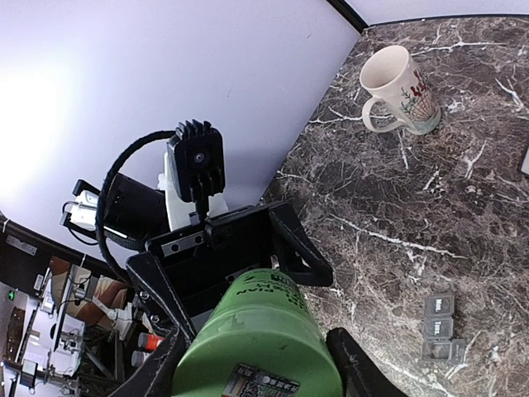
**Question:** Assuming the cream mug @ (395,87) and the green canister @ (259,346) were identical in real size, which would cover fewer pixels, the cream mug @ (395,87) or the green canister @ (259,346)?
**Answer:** The cream mug

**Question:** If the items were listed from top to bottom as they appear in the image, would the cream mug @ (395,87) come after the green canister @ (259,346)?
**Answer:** No

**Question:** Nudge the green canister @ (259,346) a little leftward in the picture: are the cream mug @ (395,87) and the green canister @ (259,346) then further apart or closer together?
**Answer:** Further apart

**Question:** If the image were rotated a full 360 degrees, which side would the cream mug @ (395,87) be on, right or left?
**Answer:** Right

